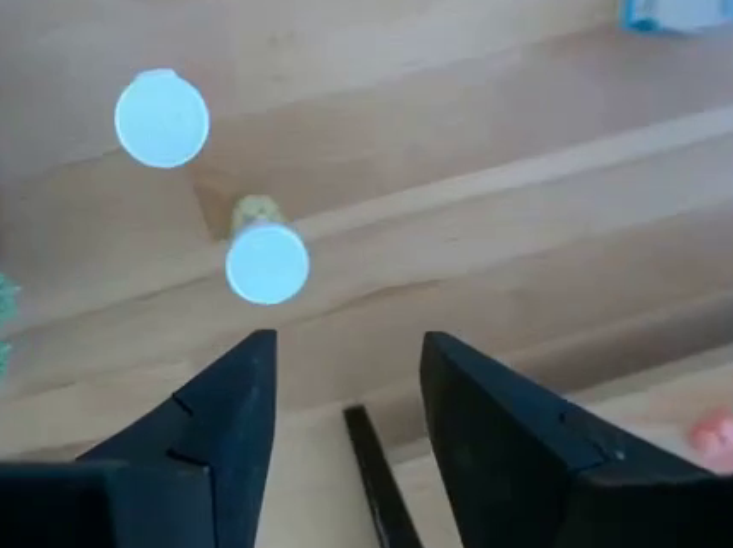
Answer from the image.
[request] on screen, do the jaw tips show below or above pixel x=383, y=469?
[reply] above
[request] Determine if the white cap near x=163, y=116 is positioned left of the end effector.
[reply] yes
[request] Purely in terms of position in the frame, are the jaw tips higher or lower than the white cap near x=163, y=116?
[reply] lower
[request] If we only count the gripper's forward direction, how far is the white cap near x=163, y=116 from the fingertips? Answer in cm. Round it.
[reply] approx. 6 cm
